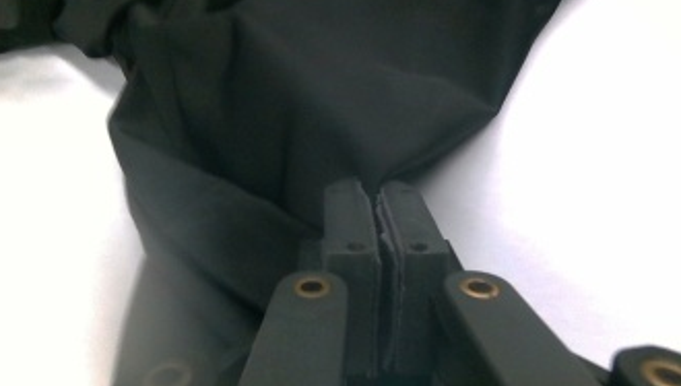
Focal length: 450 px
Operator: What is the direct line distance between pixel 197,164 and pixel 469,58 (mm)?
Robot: About 122 millimetres, straight-line.
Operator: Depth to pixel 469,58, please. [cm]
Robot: Approximately 19.4 centimetres.
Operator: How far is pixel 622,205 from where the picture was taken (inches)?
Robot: The camera is 6.3 inches from pixel 622,205.
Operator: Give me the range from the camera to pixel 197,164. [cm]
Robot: Roughly 16.0 centimetres.
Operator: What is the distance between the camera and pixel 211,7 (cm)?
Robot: Roughly 18.8 centimetres from the viewpoint.
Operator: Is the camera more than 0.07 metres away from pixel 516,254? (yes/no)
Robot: yes
